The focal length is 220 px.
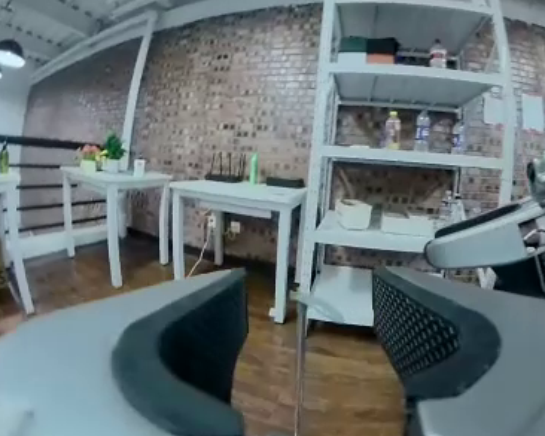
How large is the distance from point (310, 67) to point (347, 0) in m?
0.73

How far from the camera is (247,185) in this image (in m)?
1.62

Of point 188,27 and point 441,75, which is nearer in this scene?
point 441,75

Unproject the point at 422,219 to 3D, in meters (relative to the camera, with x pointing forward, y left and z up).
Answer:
(0.974, -0.733, -0.036)

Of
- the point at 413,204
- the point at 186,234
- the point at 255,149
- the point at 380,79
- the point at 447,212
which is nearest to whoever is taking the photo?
the point at 380,79

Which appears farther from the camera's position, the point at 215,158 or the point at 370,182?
the point at 215,158

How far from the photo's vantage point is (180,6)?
5.898 ft

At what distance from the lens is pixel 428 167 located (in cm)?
133.2

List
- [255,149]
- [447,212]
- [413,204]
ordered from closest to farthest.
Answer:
[447,212]
[413,204]
[255,149]

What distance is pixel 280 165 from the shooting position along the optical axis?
1.73 m

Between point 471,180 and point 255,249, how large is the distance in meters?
1.81

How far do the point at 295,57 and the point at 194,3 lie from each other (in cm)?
146.7

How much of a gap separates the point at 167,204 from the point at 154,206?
0.61 meters

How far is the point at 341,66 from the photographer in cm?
86.4

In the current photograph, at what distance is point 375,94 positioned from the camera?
1.19 meters

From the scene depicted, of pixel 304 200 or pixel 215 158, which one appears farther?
pixel 215 158

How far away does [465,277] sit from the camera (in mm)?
1377

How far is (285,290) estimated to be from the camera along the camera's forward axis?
1.30 m

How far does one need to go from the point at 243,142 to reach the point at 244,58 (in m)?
0.76

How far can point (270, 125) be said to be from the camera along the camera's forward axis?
169.8cm

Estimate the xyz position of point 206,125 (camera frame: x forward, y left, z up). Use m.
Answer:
(1.917, 0.621, 0.805)

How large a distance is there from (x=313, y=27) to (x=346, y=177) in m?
1.30

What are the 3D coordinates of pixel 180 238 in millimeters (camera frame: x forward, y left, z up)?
(1535, 613, -151)
